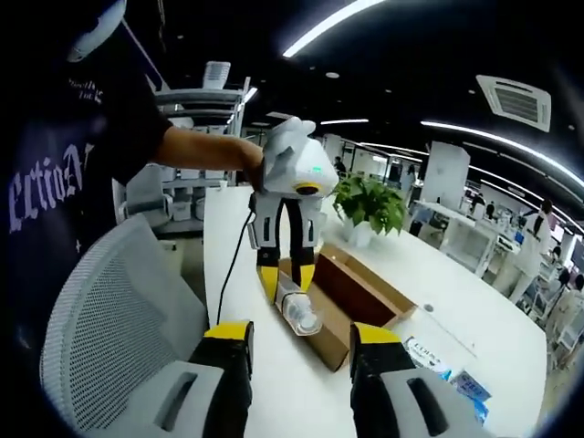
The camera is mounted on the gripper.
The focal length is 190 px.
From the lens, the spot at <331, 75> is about 240.6 cm away.
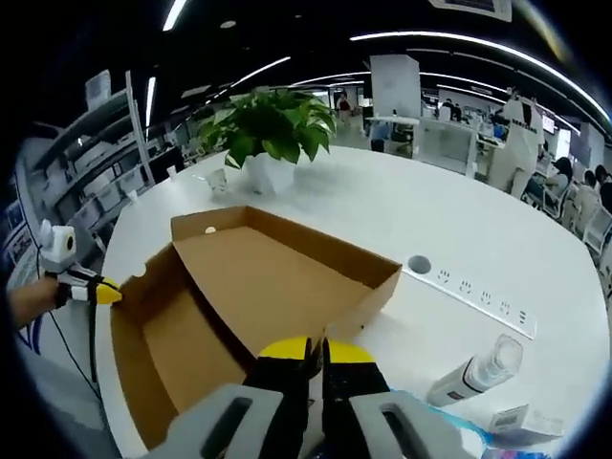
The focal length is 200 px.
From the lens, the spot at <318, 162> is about 76.7 cm away.
